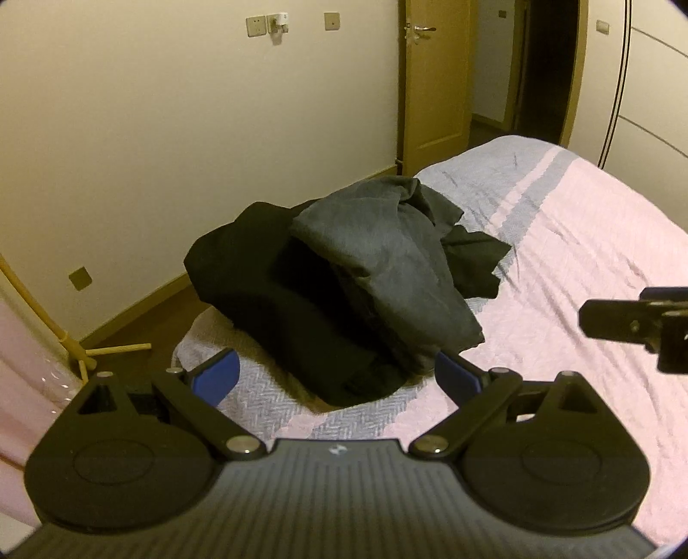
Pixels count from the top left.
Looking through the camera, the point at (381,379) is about 433mm away.
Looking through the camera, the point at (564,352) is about 451mm away.
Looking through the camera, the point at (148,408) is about 82mm away.
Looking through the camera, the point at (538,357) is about 451mm away.
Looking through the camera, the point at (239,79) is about 1176mm away.
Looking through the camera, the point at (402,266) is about 396mm away.
